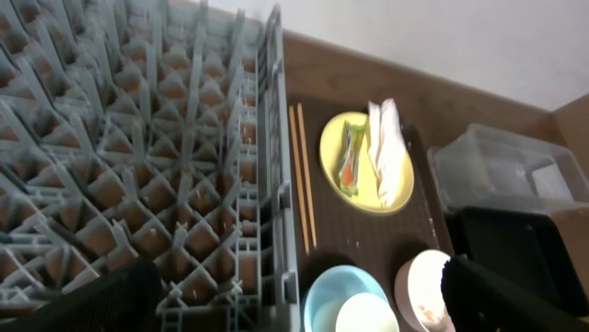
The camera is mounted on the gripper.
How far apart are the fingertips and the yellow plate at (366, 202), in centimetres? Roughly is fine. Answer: Around 41 centimetres
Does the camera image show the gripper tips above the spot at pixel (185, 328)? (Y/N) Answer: Y
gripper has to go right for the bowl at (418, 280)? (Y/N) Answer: Y
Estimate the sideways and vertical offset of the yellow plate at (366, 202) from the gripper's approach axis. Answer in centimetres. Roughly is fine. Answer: 11 centimetres to the right, then 19 centimetres down
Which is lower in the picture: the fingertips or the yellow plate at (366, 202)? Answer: The fingertips
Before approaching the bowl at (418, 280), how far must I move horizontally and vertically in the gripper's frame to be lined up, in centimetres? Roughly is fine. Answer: 18 centimetres to the right, then 27 centimetres down
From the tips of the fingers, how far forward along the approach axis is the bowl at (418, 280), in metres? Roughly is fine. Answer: Around 0.25 metres
